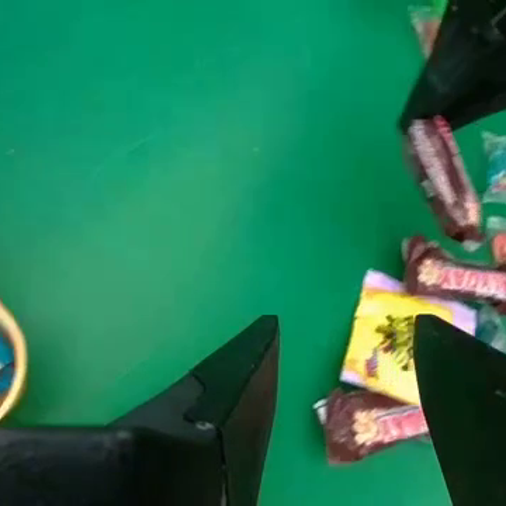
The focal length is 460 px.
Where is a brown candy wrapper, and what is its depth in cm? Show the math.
Location: (435, 159)
Endpoints: (419, 120), (471, 249)
Apparent span = sqrt((471 - 419)**2 + (249 - 120)**2) = 139 px
Actual span ~ 8.2 cm
Depth = focal length * actual span / apparent span = 460 * 8.2 / 139 = 27.1 cm
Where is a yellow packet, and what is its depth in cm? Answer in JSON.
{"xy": [378, 363], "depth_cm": 26.9}
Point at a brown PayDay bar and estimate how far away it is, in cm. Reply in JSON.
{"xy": [444, 279], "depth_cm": 30.1}
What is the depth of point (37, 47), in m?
0.280
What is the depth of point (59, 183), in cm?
25.9
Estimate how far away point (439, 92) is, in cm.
25.4
